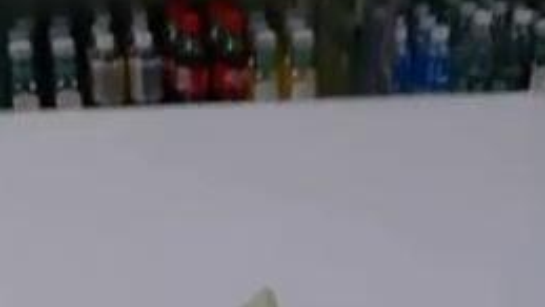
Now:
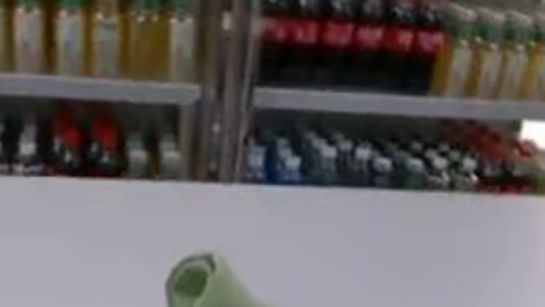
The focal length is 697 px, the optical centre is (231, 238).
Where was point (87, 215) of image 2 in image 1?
[337, 158]
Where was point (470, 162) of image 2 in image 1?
out of view
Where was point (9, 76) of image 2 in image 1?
out of view
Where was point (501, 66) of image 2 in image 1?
out of view
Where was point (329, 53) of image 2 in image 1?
out of view
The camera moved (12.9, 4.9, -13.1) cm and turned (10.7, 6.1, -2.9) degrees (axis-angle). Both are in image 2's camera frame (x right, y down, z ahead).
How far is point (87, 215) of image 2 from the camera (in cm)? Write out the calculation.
Match in image 1: (337, 158)
Lens distortion: small
Without the rotation = (337, 158) rotated by (-10.7, -6.1, 2.9) degrees = (262, 292)
Shift in x = 262 - 87 = 175 px
Pixels from centre = 262 - 231 = 31 px
Depth = (focal length × move right - pixels from centre × move ahead) / shift = (697 × 12.9 - 31 × (-13.1)) / 175 = (8991.3 - (-406.1)) / 175 = 9397.4 / 175 = 53.7 cm
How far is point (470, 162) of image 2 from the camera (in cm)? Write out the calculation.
Match in image 1: out of view, so can't triangulate
Estimated depth ≈ 160.6 cm
